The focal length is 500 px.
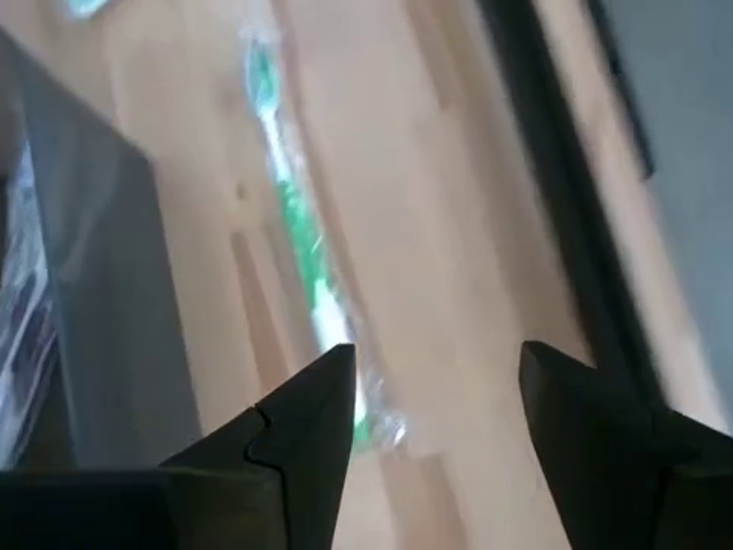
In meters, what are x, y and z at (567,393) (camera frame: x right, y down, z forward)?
(0.033, 0.019, 0.079)

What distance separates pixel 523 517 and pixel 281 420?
0.17 meters

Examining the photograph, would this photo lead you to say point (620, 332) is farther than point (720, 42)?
No

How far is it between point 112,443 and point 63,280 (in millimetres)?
77

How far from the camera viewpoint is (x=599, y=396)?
75 mm

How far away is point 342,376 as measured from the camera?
0.288ft

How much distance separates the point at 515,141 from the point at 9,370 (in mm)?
238

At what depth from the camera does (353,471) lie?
21.1cm

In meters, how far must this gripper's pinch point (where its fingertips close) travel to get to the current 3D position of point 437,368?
0.11

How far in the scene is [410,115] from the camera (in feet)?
0.75

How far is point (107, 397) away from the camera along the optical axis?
232 mm

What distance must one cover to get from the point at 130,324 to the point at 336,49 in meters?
0.16

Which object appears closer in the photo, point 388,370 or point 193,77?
point 388,370

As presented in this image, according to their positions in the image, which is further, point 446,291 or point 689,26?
point 689,26

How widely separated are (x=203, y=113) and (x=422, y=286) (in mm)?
136

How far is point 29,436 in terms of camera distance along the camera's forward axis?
22.7 cm

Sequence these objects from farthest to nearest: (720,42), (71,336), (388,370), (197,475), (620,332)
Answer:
1. (720,42)
2. (71,336)
3. (388,370)
4. (620,332)
5. (197,475)

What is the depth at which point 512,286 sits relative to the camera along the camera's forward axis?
0.21 m

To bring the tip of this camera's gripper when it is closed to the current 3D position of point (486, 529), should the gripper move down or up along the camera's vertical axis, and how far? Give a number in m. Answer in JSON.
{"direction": "down", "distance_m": 0.085}

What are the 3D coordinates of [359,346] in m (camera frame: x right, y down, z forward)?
(-0.003, 0.031, 0.218)

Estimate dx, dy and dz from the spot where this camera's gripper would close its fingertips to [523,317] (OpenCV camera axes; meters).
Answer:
(0.049, -0.001, 0.100)

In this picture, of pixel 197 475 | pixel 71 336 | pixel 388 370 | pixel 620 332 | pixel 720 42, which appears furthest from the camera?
pixel 720 42

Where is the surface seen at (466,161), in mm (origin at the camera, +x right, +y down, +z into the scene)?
(45, -51, 221)

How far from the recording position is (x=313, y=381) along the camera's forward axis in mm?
85

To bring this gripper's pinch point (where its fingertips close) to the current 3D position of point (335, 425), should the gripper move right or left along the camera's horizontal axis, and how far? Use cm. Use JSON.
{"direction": "left", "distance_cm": 2.3}

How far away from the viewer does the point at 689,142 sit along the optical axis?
0.73 meters
